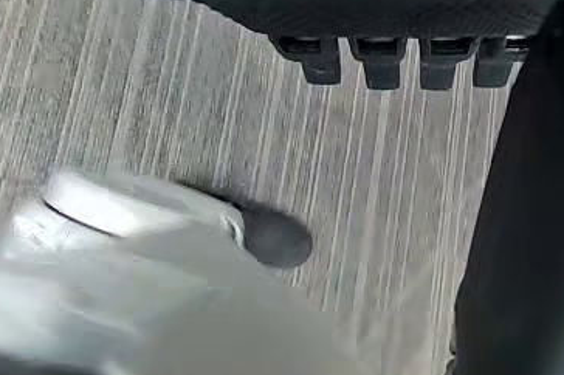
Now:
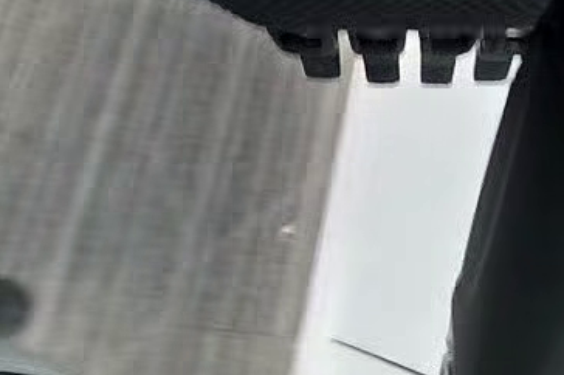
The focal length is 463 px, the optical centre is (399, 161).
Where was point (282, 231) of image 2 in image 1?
hidden
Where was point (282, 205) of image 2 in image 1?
hidden
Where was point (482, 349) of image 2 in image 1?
on the gripper
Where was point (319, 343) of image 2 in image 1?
out of view
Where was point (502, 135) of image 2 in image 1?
on the gripper
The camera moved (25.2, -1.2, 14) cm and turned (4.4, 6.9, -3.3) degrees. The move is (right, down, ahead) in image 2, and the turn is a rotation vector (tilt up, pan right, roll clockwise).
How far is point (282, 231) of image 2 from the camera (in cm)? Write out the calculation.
Match in image 1: hidden, so can't triangulate
Depth ≈ 61.6 cm
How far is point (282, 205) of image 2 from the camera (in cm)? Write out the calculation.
Match in image 1: hidden, so can't triangulate
Depth ≈ 62.1 cm
